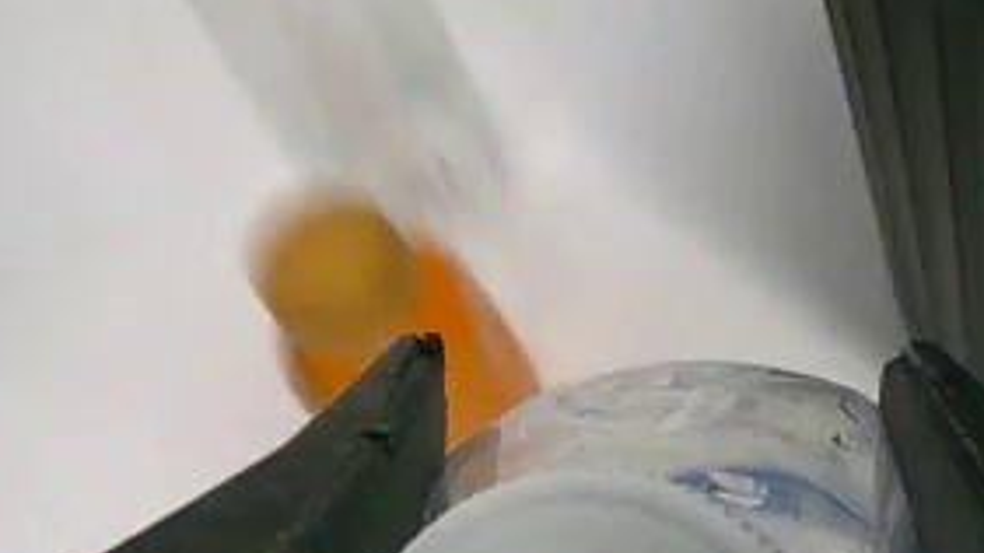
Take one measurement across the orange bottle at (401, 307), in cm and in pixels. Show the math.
Real size ~ 5.8 cm
Opposite edges: (292, 383), (462, 266)
Size in pixels = sqrt((462 - 292)**2 + (383 - 266)**2) = 206 px
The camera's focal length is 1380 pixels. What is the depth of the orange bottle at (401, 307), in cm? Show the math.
Depth = focal length * real size / size in pixels = 1380 * 5.8 / 206 = 38.9 cm
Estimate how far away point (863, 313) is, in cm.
45.4
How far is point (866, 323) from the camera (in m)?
0.452
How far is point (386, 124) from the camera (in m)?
0.435
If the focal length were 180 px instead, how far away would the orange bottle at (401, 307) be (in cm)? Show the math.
Depth = focal length * real size / size in pixels = 180 * 5.8 / 206 = 5.1 cm
